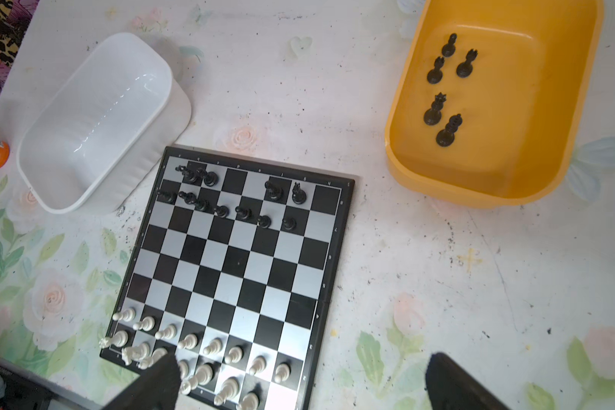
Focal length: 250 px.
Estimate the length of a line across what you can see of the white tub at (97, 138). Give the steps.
Actual span ≈ 17.1 cm
Edges: (57, 93), (148, 171)
Span in the image = √((148 - 57)² + (171 - 93)²) = 120 px
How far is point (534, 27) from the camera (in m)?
0.303
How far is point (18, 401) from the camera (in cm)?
35.2
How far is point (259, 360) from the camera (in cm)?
29.1
